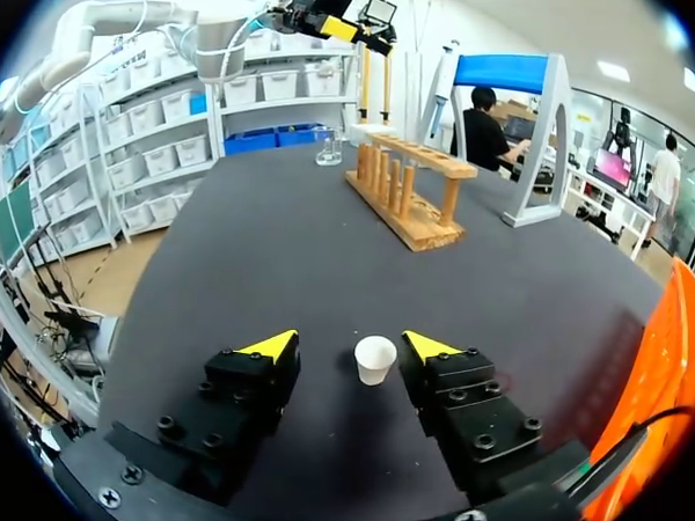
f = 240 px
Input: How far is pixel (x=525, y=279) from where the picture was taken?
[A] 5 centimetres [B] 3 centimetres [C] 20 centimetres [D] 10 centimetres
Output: C
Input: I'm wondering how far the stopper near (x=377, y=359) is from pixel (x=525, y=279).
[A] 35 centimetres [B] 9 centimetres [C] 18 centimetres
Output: C
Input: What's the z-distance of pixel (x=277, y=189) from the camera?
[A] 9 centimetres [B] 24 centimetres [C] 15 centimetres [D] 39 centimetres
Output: D
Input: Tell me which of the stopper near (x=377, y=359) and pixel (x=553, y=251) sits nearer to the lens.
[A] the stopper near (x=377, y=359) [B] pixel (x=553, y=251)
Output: A
